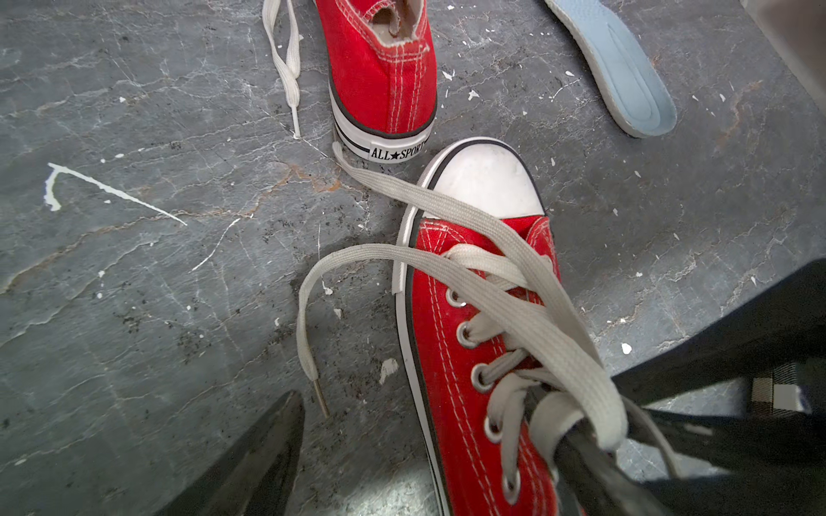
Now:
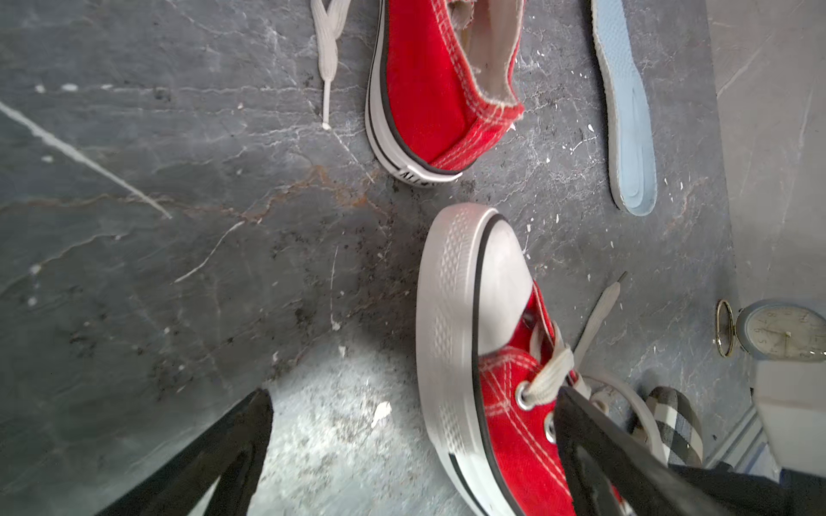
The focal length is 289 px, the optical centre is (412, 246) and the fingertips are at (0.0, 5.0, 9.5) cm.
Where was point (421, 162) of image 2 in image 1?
[379, 133]
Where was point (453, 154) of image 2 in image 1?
[394, 110]
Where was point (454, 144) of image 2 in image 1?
[389, 99]
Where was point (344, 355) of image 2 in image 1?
[341, 317]
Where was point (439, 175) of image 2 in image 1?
[399, 140]
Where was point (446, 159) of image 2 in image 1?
[393, 118]
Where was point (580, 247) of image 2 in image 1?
[592, 183]
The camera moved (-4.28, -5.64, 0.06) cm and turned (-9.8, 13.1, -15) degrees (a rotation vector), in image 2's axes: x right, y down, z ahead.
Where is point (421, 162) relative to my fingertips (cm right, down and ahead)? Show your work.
In image 1: (379, 133)
Lens distortion: small
Without the rotation = (379, 133) rotated by (9.8, -13.1, 15) degrees = (346, 50)
Shift in y = 50 - 162 = -112 px
Pixels from centre = 50 - 246 = -196 px
Depth = (focal length × move down - pixels from centre × move ahead) / shift = (289 × (-5.64) - (-196) × 0.06) / (-112) = (-1629.96 - (-11.76)) / (-112) = -1618.2 / (-112) = 14.4 cm
Right of the camera ≈ 0.5 cm
Down from the camera ≈ -3.9 cm
From the fingertips = (right, down, depth) - fingertips = (0.5, -3.9, 14.4) - (0.0, 5.0, 9.5) = (0.5, -8.9, 4.9) cm
Between the fingers? no
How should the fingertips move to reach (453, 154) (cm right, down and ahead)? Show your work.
In image 1: (394, 110)
Lens distortion: small
Without the rotation = (394, 110) rotated by (9.8, -13.1, 15) degrees = (369, 30)
Shift in y = 30 - 154 = -124 px
Pixels from centre = 30 - 246 = -216 px
Depth = (focal length × move down - pixels from centre × move ahead) / shift = (289 × (-5.64) - (-216) × 0.06) / (-124) = (-1629.96 - (-12.96)) / (-124) = -1617 / (-124) = 13.0 cm
Right of the camera ≈ 1.9 cm
Down from the camera ≈ -3.9 cm
From the fingertips = (right, down, depth) - fingertips = (1.9, -3.9, 13.0) - (0.0, 5.0, 9.5) = (1.9, -8.9, 3.5) cm
Between the fingers? no
